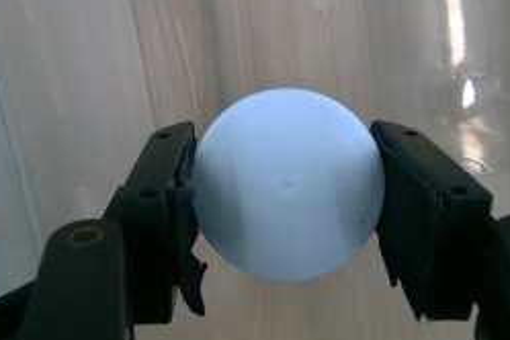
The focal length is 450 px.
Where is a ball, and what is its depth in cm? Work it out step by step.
Position in the image: (287, 195)
Endpoints: (288, 89), (288, 279)
Size in the image = 279 - 89 = 190 px
True size ≈ 3.9 cm
Distance from the camera = focal length · true size / size in the image = 450 · 3.9 / 190 = 9.2 cm
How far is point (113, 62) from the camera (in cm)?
16.4
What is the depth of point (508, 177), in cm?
17.1
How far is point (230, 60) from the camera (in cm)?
16.3
